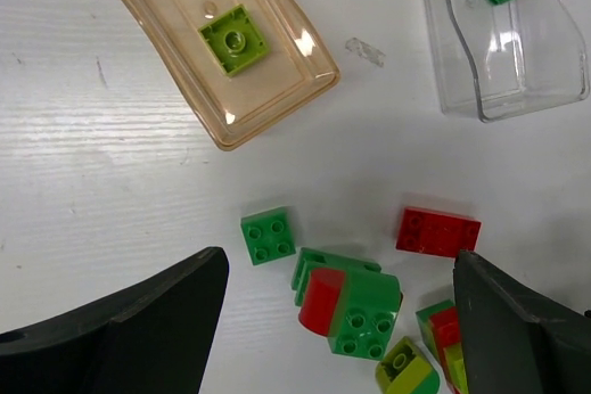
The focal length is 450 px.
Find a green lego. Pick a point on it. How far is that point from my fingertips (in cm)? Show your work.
Where the fingertips would meet: pixel (332, 260), depth ≈ 14.9 cm
Green lego: pixel (235, 40), depth ≈ 28.4 cm
Ahead = object depth - fingertip depth = 28.4 - 14.9 = 13.5 cm
Right of the fingertips ≈ -6.8 cm
Down from the fingertips ≈ -12.5 cm
Straight-line distance = √(ahead² + right² + down²) = √(13.5² + (-6.8)² + (-12.5)²) = 19.6 cm
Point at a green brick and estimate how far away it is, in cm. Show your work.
Pixel: (268, 235)
Edges: (262, 213), (274, 259)
Size in the image = √((274 - 262)² + (259 - 213)²) = 48 px
True size ≈ 3.3 cm
Depth = focal length × true size / size in the image = 450 × 3.3 / 48 = 30.9 cm
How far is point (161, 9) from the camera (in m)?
0.283
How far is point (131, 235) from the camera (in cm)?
30.9
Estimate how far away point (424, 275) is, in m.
0.364
